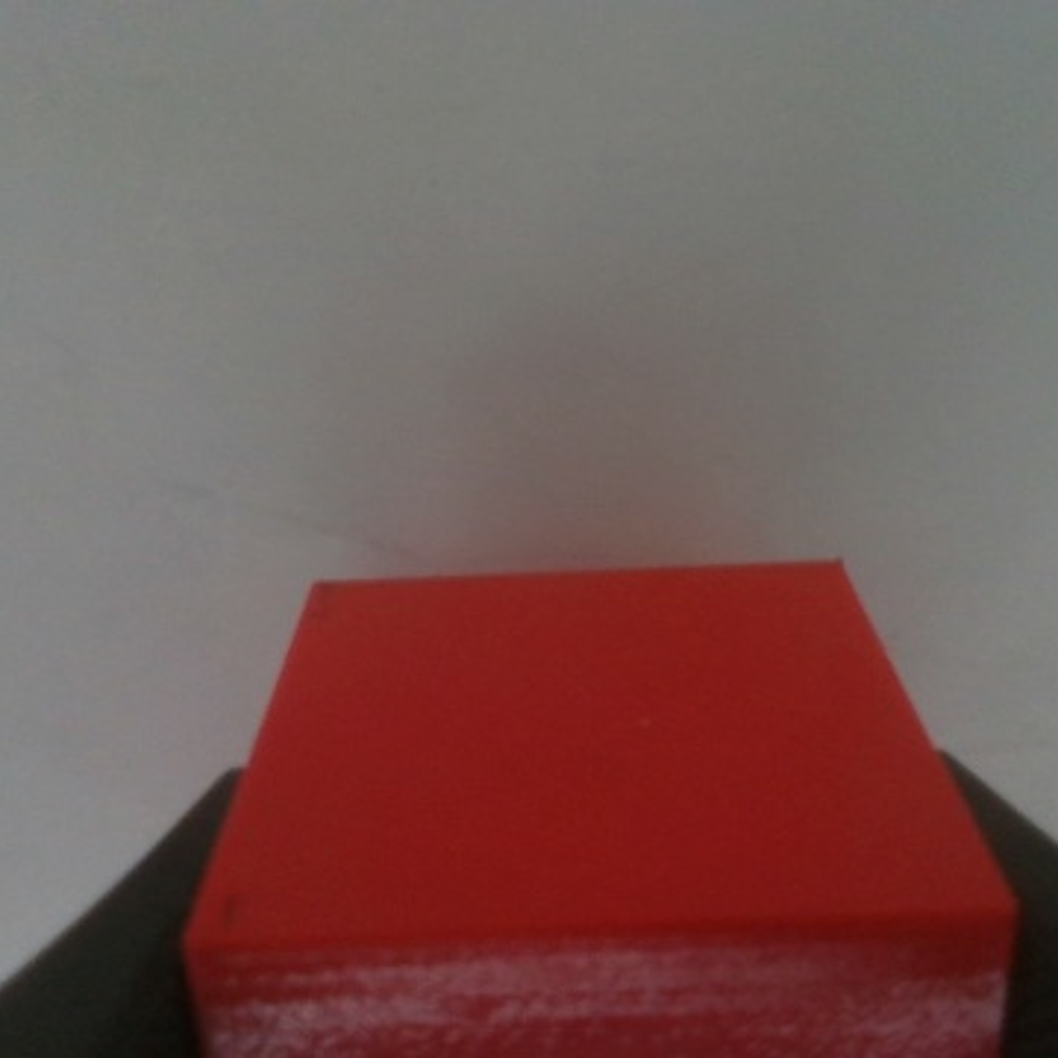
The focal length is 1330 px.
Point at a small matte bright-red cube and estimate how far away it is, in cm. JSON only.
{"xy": [601, 839], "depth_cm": 8.9}
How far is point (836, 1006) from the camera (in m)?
0.085
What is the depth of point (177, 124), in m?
0.125
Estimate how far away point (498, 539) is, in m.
0.143
